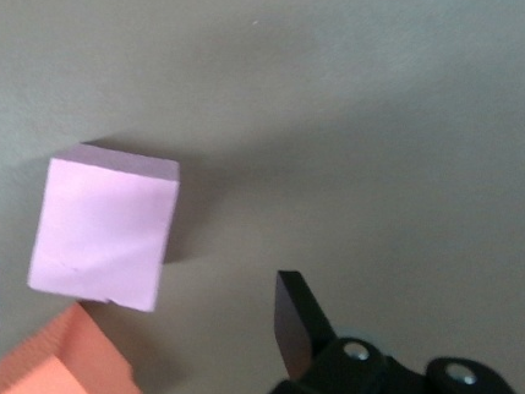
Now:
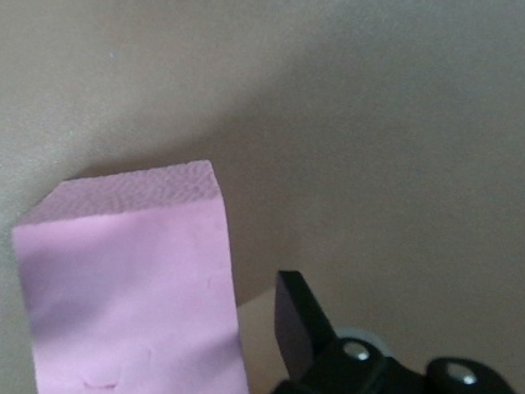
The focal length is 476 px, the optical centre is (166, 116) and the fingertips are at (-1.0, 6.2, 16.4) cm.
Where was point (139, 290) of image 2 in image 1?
[112, 219]
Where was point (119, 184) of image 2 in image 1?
[116, 156]
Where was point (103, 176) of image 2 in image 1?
[106, 149]
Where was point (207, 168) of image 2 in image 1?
[175, 165]
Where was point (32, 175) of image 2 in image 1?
[60, 132]
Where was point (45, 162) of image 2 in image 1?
[71, 126]
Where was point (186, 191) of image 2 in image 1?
[158, 173]
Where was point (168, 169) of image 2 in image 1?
[150, 158]
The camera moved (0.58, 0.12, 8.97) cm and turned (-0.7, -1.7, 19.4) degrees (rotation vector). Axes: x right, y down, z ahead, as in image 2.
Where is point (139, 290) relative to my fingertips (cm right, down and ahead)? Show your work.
In image 1: (112, 219)
Lens distortion: small
Corrected for the turn = (112, 219) rotated by (0.7, 1.7, -19.4) degrees = (162, 223)
Disparity in y = 223 − 290 = -67 px
Pixels from centre = 223 − 116 = 107 px
Depth = (focal length × move down − pixels from centre × move ahead) / disparity = (476 × 0.12 − 107 × 8.97) / (-67) = (57.12 − 959.79) / (-67) = -902.67 / (-67) = 13.5 cm
Right of the camera = (x − centre x) × depth / focal length = (139 − 166) × 13.5 / 476 = -0.8 cm
Down from the camera = (y − centre y) × depth / focal length = (290 − 116) × 13.5 / 476 = 4.9 cm
From the fingertips = (right, down, depth) − fingertips = (-0.8, 4.9, 13.5) − (-1.0, 6.2, 16.4) = (0.2, -1.3, -2.9) cm
If I closed now, would that point be between the fingertips? maybe
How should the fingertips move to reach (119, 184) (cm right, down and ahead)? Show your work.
In image 1: (116, 156)
Lens distortion: small
Corrected for the turn = (116, 156) rotated by (0.7, 1.7, -19.4) degrees = (145, 162)
Disparity in x = 145 − 119 = 26 px
Pixels from centre = 145 − 166 = -21 px
Depth = (focal length × move right − pixels from centre × move ahead) / disparity = (476 × 0.58 − (-21) × 8.97) / 26 = (276.08 − (-188.37)) / 26 = 464.45 / 26 = 17.9 cm
Right of the camera = (x − centre x) × depth / focal length = (119 − 166) × 17.9 / 476 = -1.8 cm
Down from the camera = (y − centre y) × depth / focal length = (184 − 116) × 17.9 / 476 = 2.6 cm
From the fingertips = (right, down, depth) − fingertips = (-1.8, 2.6, 17.9) − (-1.0, 6.2, 16.4) = (-0.8, -3.6, 1.5) cm
If I closed now, would that point be between the fingertips? no
